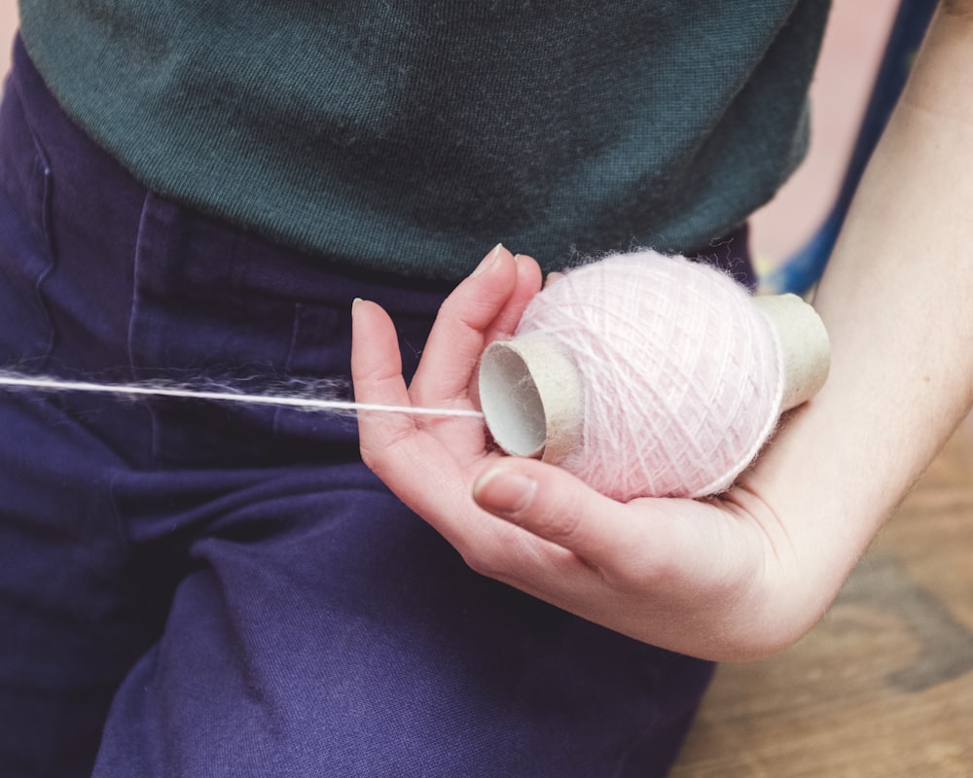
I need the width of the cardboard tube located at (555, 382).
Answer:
about 3.2 centimeters
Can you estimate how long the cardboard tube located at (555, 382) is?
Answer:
about 9.7 centimeters
